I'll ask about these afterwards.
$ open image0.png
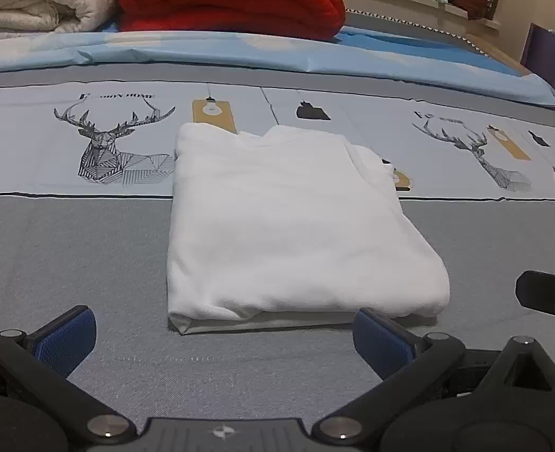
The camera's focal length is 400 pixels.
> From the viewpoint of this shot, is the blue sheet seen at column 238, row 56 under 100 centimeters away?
yep
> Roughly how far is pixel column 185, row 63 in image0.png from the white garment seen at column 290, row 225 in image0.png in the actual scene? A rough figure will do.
Estimated: 54 centimeters.
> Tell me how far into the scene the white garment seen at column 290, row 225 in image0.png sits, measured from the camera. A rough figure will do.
I'd say 36 centimeters.
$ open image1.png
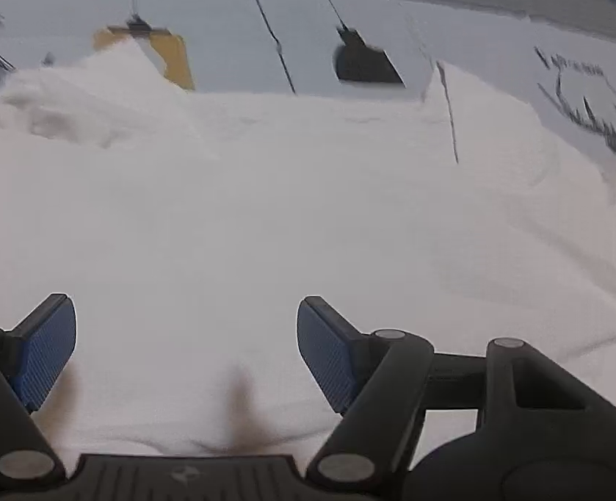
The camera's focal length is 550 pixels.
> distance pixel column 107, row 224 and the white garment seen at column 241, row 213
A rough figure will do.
approx 7 centimeters
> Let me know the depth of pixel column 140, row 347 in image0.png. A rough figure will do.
Roughly 29 centimeters from the viewpoint.
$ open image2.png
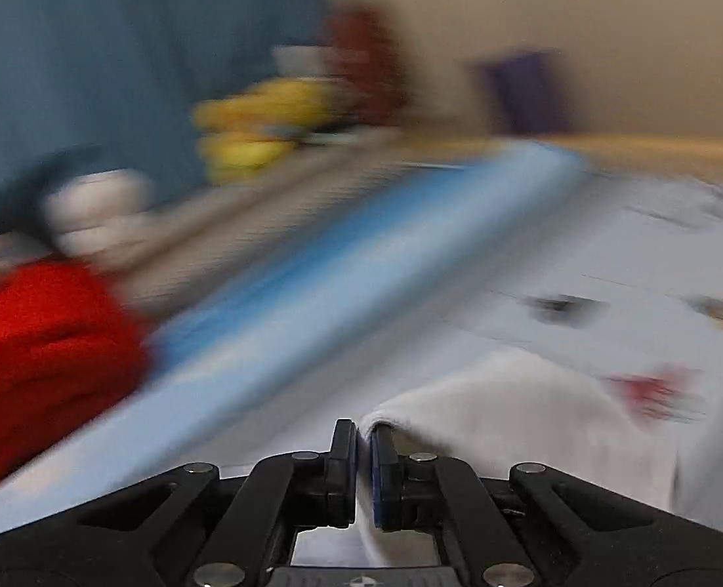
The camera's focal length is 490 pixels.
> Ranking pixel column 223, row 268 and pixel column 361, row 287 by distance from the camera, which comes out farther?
Looks like pixel column 223, row 268.
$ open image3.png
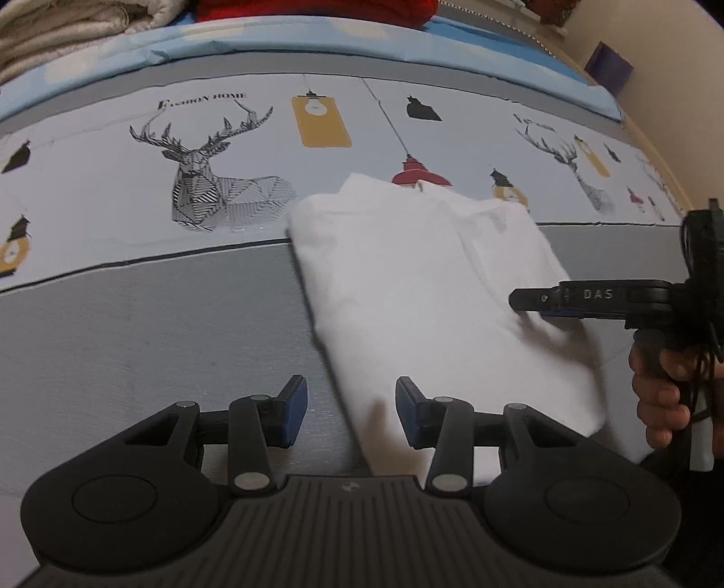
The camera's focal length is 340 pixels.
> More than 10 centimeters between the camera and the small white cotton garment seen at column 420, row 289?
yep
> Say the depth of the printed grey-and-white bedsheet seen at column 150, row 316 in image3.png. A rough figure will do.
That's 24 centimeters.
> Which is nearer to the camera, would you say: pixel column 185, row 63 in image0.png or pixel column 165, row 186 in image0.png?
That would be pixel column 165, row 186 in image0.png.
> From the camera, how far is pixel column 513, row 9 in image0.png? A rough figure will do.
Looks like 139 centimeters.
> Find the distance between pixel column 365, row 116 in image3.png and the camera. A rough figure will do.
The camera is 42 centimeters from pixel column 365, row 116 in image3.png.
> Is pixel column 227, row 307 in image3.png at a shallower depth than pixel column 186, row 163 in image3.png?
yep
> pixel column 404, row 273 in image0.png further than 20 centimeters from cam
yep
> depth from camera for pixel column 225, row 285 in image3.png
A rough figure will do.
Close to 27 centimeters.
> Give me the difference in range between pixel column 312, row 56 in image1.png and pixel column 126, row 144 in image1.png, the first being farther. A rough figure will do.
By about 11 centimeters.
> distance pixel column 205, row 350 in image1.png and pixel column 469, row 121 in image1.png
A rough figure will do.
About 28 centimeters.
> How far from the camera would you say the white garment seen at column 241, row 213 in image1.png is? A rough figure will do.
It's about 30 centimeters away.
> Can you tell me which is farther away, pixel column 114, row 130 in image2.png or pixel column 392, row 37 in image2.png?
Farther: pixel column 114, row 130 in image2.png
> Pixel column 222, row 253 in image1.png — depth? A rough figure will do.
It's roughly 28 centimeters from the lens.
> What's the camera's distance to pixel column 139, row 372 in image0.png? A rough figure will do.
28 centimeters from the camera.
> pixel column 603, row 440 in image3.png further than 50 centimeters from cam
nope
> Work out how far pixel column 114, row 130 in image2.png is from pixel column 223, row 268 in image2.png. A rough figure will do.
Close to 97 centimeters.
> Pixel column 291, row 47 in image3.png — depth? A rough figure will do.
I'd say 47 centimeters.
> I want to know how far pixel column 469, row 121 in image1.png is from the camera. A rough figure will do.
I'd say 41 centimeters.
